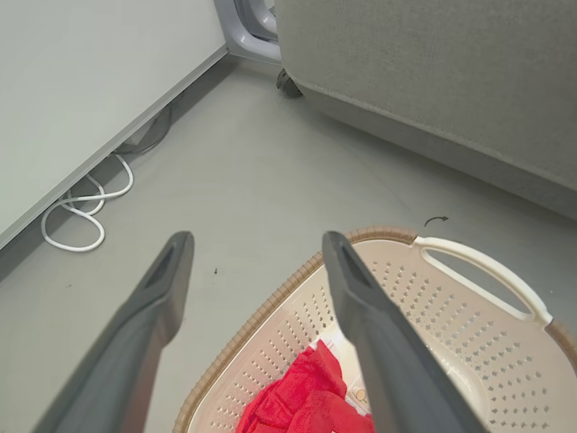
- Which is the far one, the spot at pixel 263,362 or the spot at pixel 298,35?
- the spot at pixel 298,35
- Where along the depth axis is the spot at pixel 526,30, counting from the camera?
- 11.1 inches
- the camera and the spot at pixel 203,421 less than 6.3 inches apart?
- no
